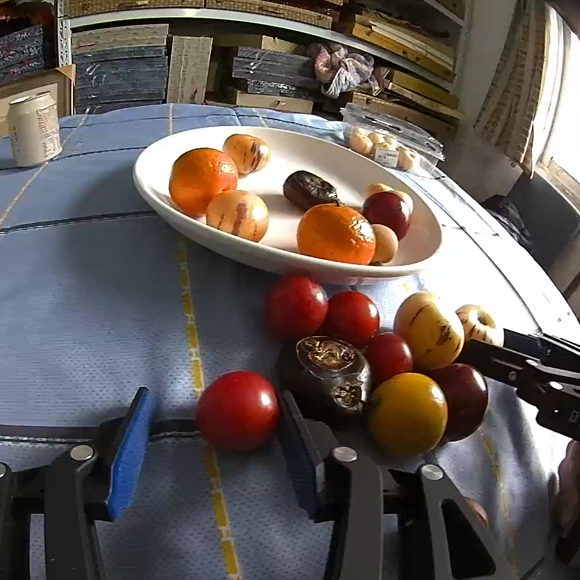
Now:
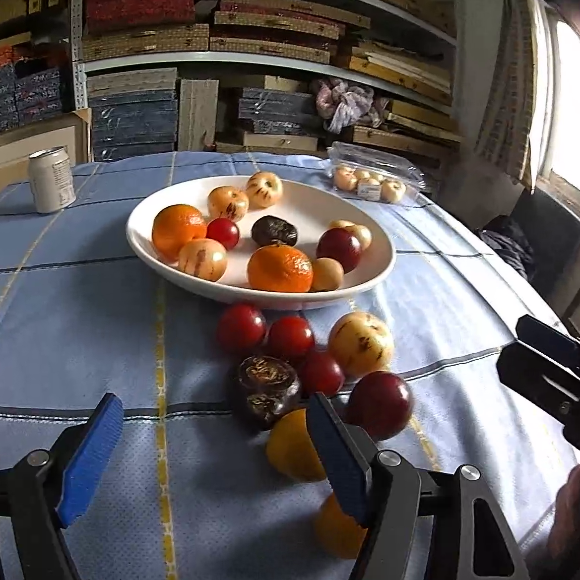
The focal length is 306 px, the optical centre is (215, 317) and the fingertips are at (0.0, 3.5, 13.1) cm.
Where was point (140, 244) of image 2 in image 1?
[155, 195]
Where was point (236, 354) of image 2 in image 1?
[291, 338]
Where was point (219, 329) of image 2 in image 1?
[269, 305]
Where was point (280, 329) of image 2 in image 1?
[339, 307]
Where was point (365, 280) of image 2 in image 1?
[427, 254]
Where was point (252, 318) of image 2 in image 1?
[312, 292]
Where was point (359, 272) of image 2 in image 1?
[410, 244]
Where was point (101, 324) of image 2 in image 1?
[106, 300]
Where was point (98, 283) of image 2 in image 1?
[97, 247]
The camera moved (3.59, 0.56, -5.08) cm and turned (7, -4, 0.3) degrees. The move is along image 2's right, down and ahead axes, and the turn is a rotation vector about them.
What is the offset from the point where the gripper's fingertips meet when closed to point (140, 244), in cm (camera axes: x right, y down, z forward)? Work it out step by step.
Match in image 1: (155, 195)
Lens distortion: small
Corrected for the turn = (155, 195) rotated by (-7, 4, -0.3) degrees = (178, 238)
Parallax in x = 178 − 140 = 38 px
Pixels from centre = 178 − 215 = -37 px
Depth = (focal length × move right − pixels from centre × move ahead) / parallax = (306 × 3.59 − (-37) × (-5.08)) / 38 = (1098.54 − 187.96) / 38 = 910.58 / 38 = 24.0 cm
Right of the camera ≈ -6.1 cm
Down from the camera ≈ -6.0 cm
From the fingertips = (right, down, depth) − fingertips = (-6.1, -6.0, 24.0) − (0.0, 3.5, 13.1) = (-6.1, -9.5, 10.9) cm
Is that point where the fingertips would close? no
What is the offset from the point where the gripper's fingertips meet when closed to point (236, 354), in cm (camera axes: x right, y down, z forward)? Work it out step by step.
Match in image 1: (291, 338)
Lens distortion: small
Corrected for the turn = (291, 338) rotated by (-7, 4, -0.3) degrees = (316, 376)
Parallax in x = 316 − 236 = 80 px
Pixels from centre = 316 − 215 = 101 px
Depth = (focal length × move right − pixels from centre × move ahead) / parallax = (306 × 3.59 − 101 × (-5.08)) / 80 = (1098.54 − (-513.08)) / 80 = 1611.62 / 80 = 20.1 cm
Right of the camera = (x − centre x) × depth / focal length = (236 − 215) × 20.1 / 306 = 1.4 cm
Down from the camera = (y − centre y) × depth / focal length = (354 − 317) × 20.1 / 306 = 2.4 cm
From the fingertips = (right, down, depth) − fingertips = (1.4, 2.4, 20.1) − (0.0, 3.5, 13.1) = (1.4, -1.1, 7.0) cm
Is that point where the fingertips would close? no
